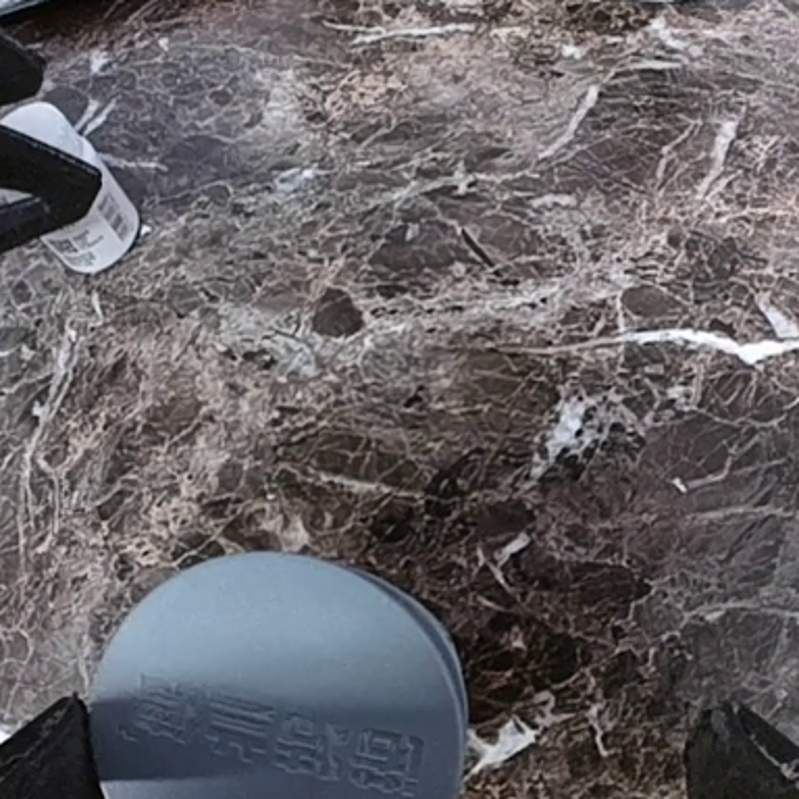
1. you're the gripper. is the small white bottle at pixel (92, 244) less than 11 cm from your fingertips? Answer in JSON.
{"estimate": false}
